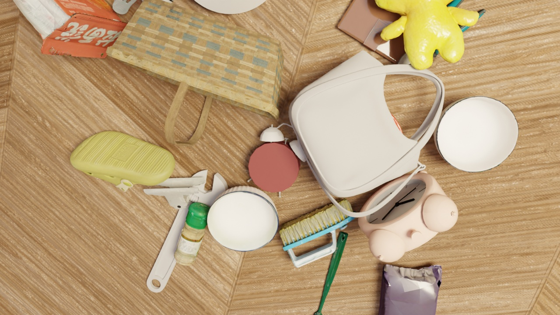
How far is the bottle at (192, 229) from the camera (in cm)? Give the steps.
Edge pixels: (201, 203), (183, 265)
Real span ≈ 11.4 cm
Apparent span = sqrt((201 - 183)^2 + (265 - 203)^2) = 65 px
Focal length ≈ 400 px
Distance from the camera = focal length * real span / apparent span = 400 * 11.4 / 65 = 70.2 cm
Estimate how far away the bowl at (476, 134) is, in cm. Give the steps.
Edge pixels: (434, 134), (518, 134)
Real span ≈ 12.9 cm
Apparent span = 518 - 434 = 84 px
Distance from the camera = focal length * real span / apparent span = 400 * 12.9 / 84 = 61.4 cm
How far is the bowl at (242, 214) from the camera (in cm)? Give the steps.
Edge pixels: (207, 218), (278, 218)
Real span ≈ 12.2 cm
Apparent span = 278 - 207 = 71 px
Distance from the camera = focal length * real span / apparent span = 400 * 12.2 / 71 = 68.7 cm
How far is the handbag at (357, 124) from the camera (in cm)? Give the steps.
Edge pixels: (313, 174), (442, 82)
Real span ≈ 23.5 cm
Apparent span = sqrt((442 - 313)^2 + (174 - 82)^2) = 158 px
Distance from the camera = focal length * real span / apparent span = 400 * 23.5 / 158 = 59.5 cm
